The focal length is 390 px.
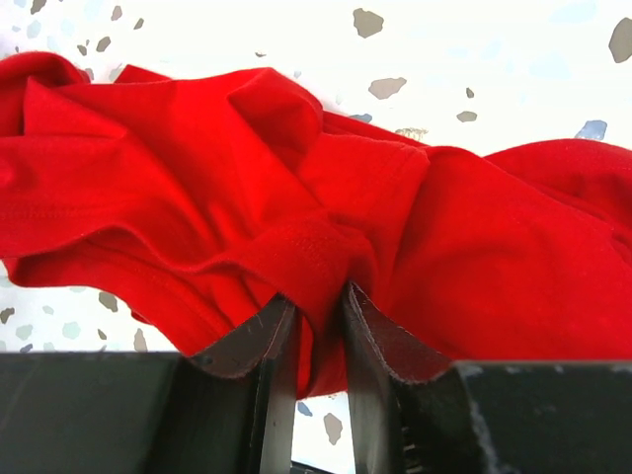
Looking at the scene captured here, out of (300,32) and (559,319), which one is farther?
(300,32)

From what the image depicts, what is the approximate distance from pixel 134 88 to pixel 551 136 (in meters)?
0.224

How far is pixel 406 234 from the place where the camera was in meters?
0.190

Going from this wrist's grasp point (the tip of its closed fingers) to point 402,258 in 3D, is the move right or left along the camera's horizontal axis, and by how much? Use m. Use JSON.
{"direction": "right", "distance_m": 0.040}

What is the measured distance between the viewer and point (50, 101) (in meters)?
0.203

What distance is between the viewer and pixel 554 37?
0.194m

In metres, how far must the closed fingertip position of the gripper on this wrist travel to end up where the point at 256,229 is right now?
0.056

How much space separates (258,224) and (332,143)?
0.053 m

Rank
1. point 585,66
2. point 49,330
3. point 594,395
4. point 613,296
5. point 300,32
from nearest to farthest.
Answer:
1. point 594,395
2. point 613,296
3. point 585,66
4. point 300,32
5. point 49,330

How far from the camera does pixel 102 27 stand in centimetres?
27.0

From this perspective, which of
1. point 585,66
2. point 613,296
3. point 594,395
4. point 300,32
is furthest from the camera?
point 300,32

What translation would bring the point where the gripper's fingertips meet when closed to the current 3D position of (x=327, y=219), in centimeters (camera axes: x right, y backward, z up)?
(0.3, -1.5, 2.8)

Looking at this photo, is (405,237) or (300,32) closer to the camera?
(405,237)

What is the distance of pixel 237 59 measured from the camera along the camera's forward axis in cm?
24.3

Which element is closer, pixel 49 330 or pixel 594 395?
pixel 594 395

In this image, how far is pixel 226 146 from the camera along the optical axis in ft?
0.657

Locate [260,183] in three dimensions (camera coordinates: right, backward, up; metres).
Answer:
(-0.030, -0.185, 0.029)

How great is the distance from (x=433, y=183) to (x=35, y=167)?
198 millimetres

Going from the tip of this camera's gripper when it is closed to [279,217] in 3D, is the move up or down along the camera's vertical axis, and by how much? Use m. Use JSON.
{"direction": "up", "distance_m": 0.030}

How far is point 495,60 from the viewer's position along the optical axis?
20.3 cm

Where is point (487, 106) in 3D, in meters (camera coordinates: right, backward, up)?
(0.087, -0.206, 0.073)

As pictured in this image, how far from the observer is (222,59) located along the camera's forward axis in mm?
246

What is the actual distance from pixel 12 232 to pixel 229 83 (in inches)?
5.24

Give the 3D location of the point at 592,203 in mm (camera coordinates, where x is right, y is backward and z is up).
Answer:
(128, -183, 19)

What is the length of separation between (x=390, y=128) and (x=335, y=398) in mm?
167

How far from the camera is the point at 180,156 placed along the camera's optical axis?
8.08 inches

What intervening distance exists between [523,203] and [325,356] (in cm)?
11.3
